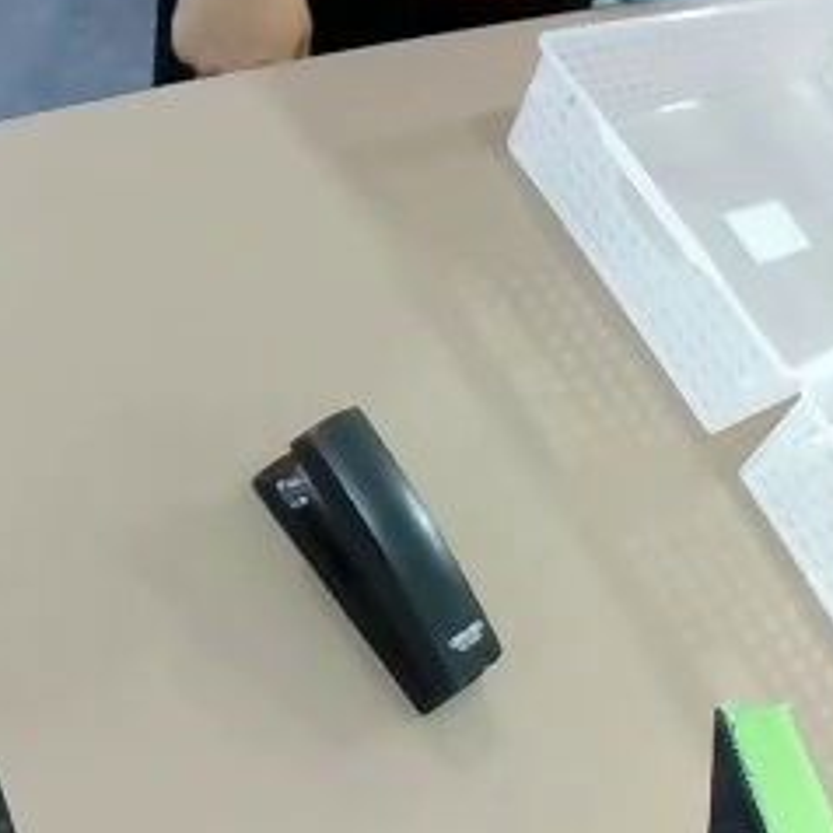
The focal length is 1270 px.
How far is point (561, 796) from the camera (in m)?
0.484
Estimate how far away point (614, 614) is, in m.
0.534
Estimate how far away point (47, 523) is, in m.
0.489
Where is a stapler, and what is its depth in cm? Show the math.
Location: (379, 561)
Opposite edges: (297, 436), (474, 676)
Apparent size = √((474 - 297)² + (676 - 436)²) = 298 px
Actual size ≈ 11.2 cm
Depth = focal length · actual size / apparent size = 1270 · 11.2 / 298 = 47.7 cm
